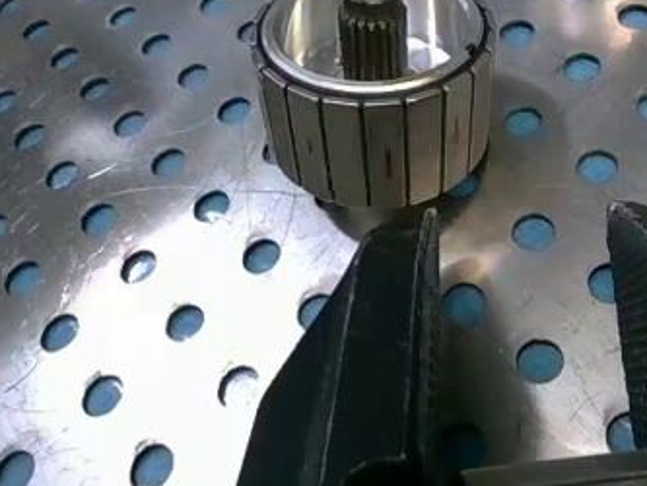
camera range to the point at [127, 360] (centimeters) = 13
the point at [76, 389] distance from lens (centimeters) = 13
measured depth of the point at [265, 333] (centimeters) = 12
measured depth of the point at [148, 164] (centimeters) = 15
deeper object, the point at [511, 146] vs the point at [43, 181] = point at [43, 181]
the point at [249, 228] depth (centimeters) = 13
